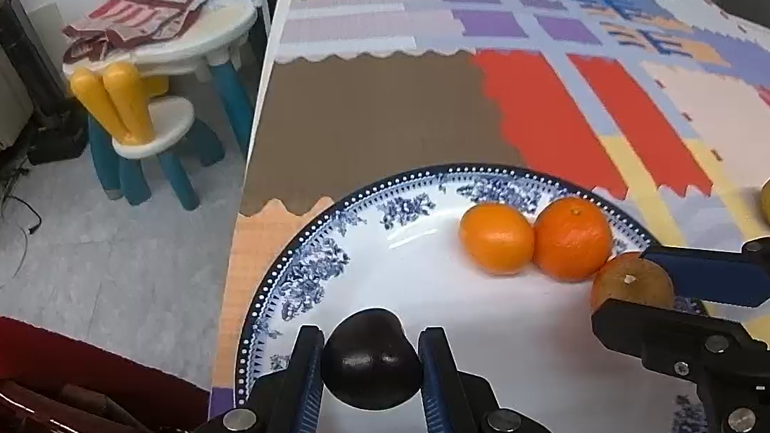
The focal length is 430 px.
**Question:** Tell me the distance from the camera to the blue-and-white plate.
**Answer:** About 20 centimeters

**Question:** I'd like to know the distance between the tiny orange fruit at 495,232 and the blue-and-white plate at 381,248.
**Answer:** About 5 centimeters

**Question:** What depth does the camera see the tiny orange fruit at 495,232 at?
**Answer:** About 18 centimeters

**Question:** Edge to edge, how wide is the tiny orange fruit at 495,232?
**Answer:** About 3 centimeters

